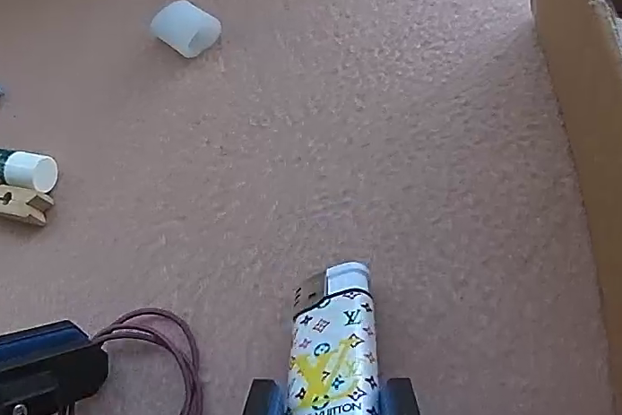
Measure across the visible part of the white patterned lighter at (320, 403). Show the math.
Real size ≈ 2.0 cm
Opposite edges: (286, 403), (377, 403)
Apparent size = 377 - 286 = 91 px
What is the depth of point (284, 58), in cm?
20.8
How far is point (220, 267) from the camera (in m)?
0.18
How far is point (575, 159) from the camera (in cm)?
16.5
